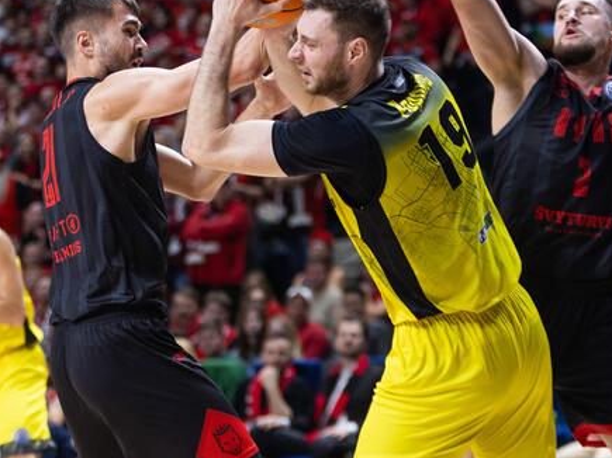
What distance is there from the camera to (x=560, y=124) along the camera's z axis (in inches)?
191

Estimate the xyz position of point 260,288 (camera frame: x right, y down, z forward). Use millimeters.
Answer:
(-355, 470, 11001)

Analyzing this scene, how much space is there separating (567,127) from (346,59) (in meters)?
1.13

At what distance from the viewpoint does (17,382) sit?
6935 mm

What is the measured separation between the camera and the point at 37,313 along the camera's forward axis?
11.7 metres

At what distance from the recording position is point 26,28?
16786 mm

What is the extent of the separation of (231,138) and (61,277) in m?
1.01

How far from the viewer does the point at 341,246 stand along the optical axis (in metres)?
12.9

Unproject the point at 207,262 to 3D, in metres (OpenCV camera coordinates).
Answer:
(-0.83, 0.28, 11.80)

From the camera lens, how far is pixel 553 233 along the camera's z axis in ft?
15.8

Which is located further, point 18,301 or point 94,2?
point 18,301

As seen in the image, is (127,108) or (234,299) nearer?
(127,108)

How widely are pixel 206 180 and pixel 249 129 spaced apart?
3.77 feet

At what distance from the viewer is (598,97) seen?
499cm

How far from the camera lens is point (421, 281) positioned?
401cm

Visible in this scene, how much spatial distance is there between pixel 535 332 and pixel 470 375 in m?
0.31

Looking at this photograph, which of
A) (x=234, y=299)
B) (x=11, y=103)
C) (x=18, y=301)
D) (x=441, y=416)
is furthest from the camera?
(x=11, y=103)

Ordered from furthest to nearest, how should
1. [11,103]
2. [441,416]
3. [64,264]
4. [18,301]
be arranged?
[11,103]
[18,301]
[64,264]
[441,416]

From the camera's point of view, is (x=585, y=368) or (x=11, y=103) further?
(x=11, y=103)

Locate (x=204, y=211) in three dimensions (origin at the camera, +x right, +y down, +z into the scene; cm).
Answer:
(-87, -15, 1202)

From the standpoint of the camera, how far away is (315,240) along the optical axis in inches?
452

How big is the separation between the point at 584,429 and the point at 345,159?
161 cm

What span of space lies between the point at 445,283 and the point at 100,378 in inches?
46.1
